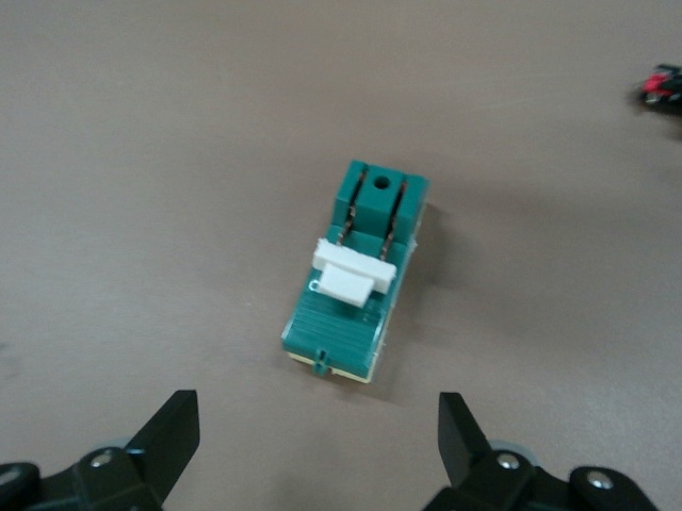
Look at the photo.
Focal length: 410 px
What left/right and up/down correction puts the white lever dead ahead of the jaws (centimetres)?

1.1 cm to the right and 5.3 cm up should do it.

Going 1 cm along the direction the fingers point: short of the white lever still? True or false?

true

